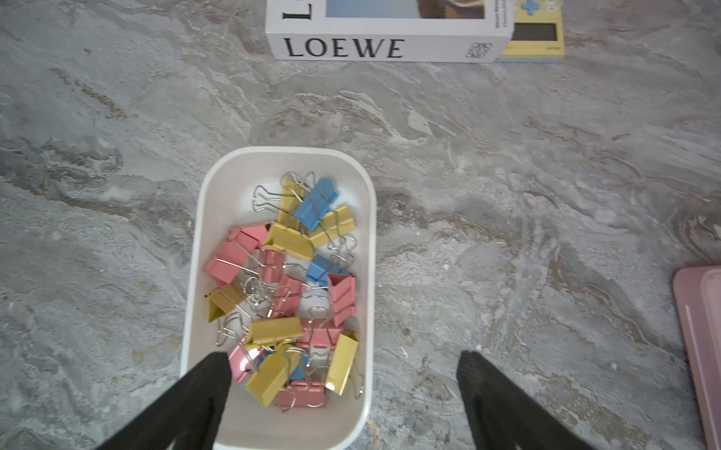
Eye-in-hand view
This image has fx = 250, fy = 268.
Down or up: in the picture, where is the yellow clip at column 319, row 238 compared with the pink clip at column 309, row 394?
Answer:
Up.
To land on the blue clip at column 314, row 208, should the white storage box at column 254, row 427 move up or down on screen?
Answer:
Up.
quick one: gripper goes right, does it move toward the blue clip at column 314, row 208? Answer yes or no.
Answer:
No.
Looking at this photo, which direction (right or left) should the gripper shift to avoid the white storage box at column 254, row 427?
Answer:
Right.
Is your hand currently to the right of the pink clip at column 309, row 394? Answer yes or no.
Answer:
Yes.
Which way do you shift the gripper sideways to narrow the gap between it and the yellow clip at column 319, row 238?
Answer:
Left.
